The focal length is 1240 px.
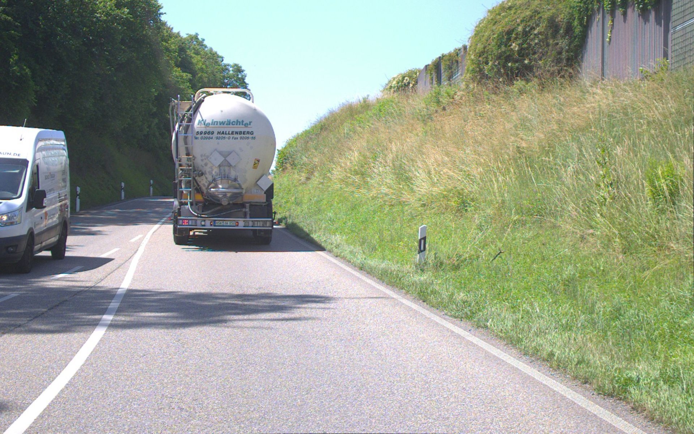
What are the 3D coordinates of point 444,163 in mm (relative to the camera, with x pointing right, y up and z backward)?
(2624, 1282, -32472)

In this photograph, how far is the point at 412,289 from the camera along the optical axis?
61.4ft

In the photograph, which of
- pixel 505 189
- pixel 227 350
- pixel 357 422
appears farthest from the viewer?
pixel 505 189

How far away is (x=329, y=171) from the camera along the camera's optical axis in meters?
51.7

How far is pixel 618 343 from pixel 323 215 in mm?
29208

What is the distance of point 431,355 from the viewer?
1156cm

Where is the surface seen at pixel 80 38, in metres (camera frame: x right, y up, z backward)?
(-12.19, 8.01, -57.22)

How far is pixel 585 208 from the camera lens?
2110cm

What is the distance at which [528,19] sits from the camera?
41.1 metres

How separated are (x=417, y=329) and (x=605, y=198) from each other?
6363 millimetres

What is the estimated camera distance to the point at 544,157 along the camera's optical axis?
27027 millimetres

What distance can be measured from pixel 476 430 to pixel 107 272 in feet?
51.7

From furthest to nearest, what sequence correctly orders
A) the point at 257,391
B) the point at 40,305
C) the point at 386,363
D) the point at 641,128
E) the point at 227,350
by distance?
the point at 641,128 → the point at 40,305 → the point at 227,350 → the point at 386,363 → the point at 257,391

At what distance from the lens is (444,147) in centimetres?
3250

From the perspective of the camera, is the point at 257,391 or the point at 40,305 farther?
the point at 40,305

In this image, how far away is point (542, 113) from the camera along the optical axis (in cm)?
3036

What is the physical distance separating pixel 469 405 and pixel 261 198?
69.4 feet

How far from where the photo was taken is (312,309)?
1593cm

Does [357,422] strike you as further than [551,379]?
No

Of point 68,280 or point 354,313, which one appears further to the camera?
point 68,280

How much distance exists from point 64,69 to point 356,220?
26.5 meters

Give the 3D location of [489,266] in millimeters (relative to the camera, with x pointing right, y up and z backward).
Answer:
(2341, -858, -20062)

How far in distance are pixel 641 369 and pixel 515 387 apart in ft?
3.64
